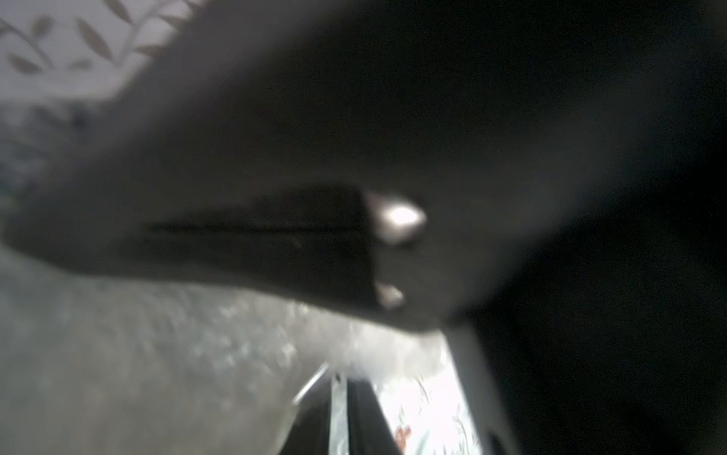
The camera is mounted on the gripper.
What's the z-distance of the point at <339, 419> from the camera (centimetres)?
8.9 cm.
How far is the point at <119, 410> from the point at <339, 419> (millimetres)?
63 mm.
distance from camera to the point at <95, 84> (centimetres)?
6.0 cm.
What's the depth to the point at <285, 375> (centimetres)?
8.8 cm.
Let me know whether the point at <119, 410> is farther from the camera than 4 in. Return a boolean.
False
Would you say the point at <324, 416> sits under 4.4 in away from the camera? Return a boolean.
True
